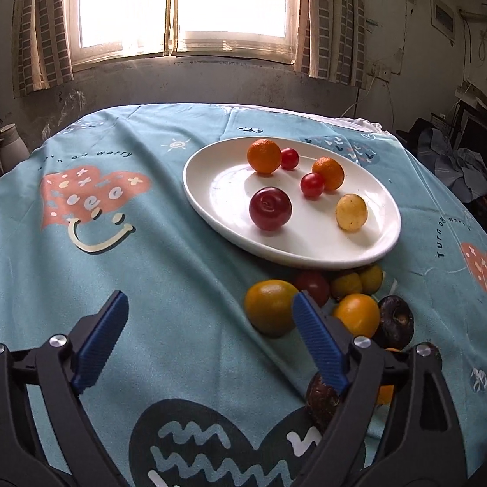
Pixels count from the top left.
> If the yellow fruit located at (268, 299)'s image x-coordinate (increasing rightward) were mistakenly reported using the yellow-green fruit located at (372, 275)'s, would the value be too small or too large?
(1) too large
(2) too small
(1) too large
> Would a line sliding down from the top of the photo reach the yellow fruit located at (268, 299) before the dark red tomato located at (271, 204)?
(1) yes
(2) no
(2) no
> Turn the photo upside down with a half-turn. Is the yellow fruit located at (268, 299) then to the right or left of the yellow-green fruit located at (372, 275)?
(1) left
(2) right
(2) right
